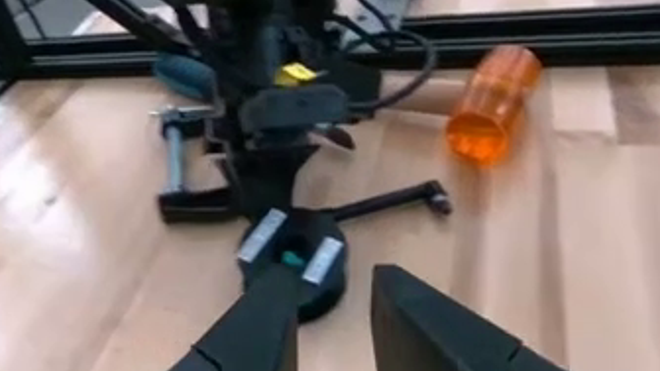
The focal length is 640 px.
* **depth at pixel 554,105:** 53.6 cm.
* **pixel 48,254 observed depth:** 47.3 cm.
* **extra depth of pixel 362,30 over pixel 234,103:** 20.8 cm.
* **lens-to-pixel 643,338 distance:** 35.6 cm.
